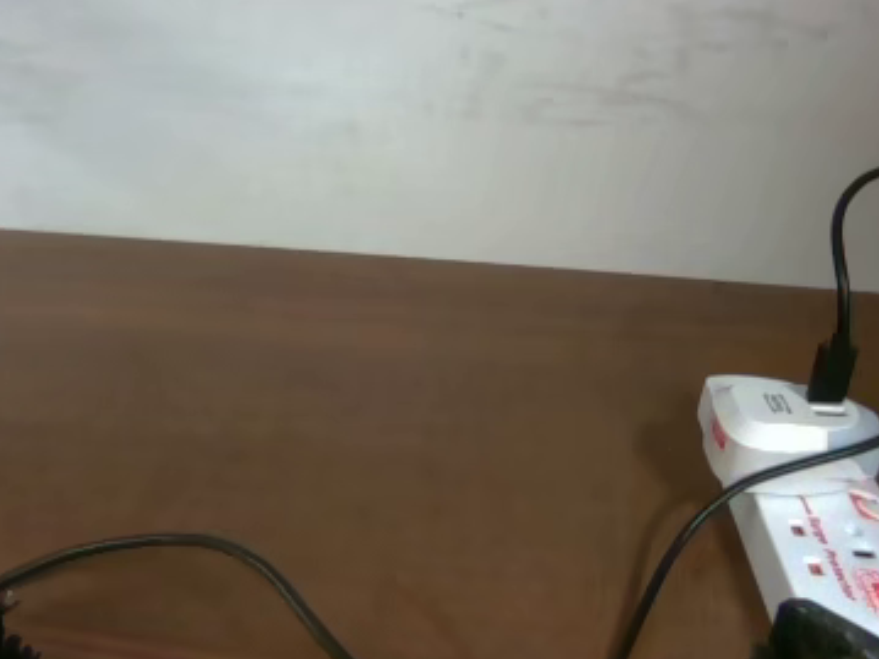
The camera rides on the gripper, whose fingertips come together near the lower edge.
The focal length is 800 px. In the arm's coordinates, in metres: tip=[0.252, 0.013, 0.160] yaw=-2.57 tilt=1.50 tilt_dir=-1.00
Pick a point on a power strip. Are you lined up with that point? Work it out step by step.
Power strip: pixel (833, 554)
Going straight down, the gripper lands: below the image
Offset right in the image ≈ 0.180 m
Offset up in the image ≈ 0.172 m
Image right, in the arm's axes = (cos(yaw), sin(yaw)) = (cos(-2.57), sin(-2.57)) = (-0.841, -0.541)
Image up, in the arm's axes = (-sin(yaw), cos(yaw)) = (0.541, -0.841)
Move = offset right × image right + offset up × image up = 0.180 × (-0.841, -0.541) + 0.172 × (0.541, -0.841) = (-0.058, -0.242) m
Target = tip + move = (0.252, 0.013) + (-0.058, -0.242) = (0.194, -0.229) m
Distance to move = √((-0.058)² + (-0.242)²) = 0.249 m
Lined up (within 0.02 m)? 0.249 ≥ 0.02, so no
